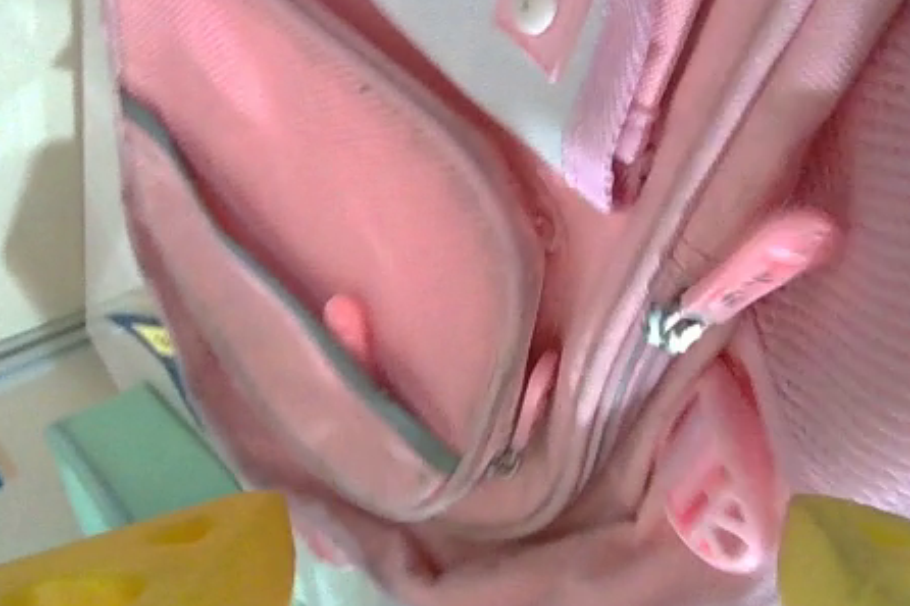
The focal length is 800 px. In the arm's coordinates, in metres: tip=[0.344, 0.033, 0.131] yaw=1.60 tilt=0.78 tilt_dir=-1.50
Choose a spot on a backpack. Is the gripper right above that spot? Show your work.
Backpack: at (643, 152)
Spot straight below the gripper: (815, 309)
Offset right in the picture ~ -0.036 m
Offset up in the picture ~ 0.019 m
Picture right, in the arm's axes = (cos(yaw), sin(yaw)) = (cos(1.60), sin(1.60)) = (-0.029, 1.000)
Picture up, in the arm's axes = (-sin(yaw), cos(yaw)) = (-1.000, -0.029)
Move = offset right * picture right + offset up * picture up = -0.036 * (-0.029, 1.000) + 0.019 * (-1.000, -0.029) = (-0.018, -0.037) m
Goal = tip + move = (0.344, 0.033) + (-0.018, -0.037) = (0.326, -0.004) m
Length of the move = sqrt((-0.018)**2 + (-0.037)**2) = 0.041 m
Lined up (within 0.02 m)? 0.041 >= 0.02, so no
